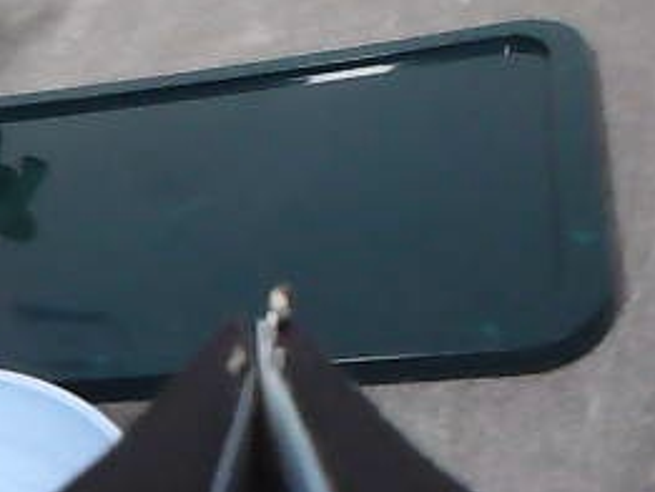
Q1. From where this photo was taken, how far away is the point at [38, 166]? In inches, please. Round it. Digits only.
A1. 16

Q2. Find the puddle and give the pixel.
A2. Can't see any puddle

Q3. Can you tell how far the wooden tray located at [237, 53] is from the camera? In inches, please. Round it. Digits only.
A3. Can't see any wooden tray

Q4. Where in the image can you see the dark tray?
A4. [264, 209]

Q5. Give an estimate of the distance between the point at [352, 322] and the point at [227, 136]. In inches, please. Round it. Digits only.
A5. 4

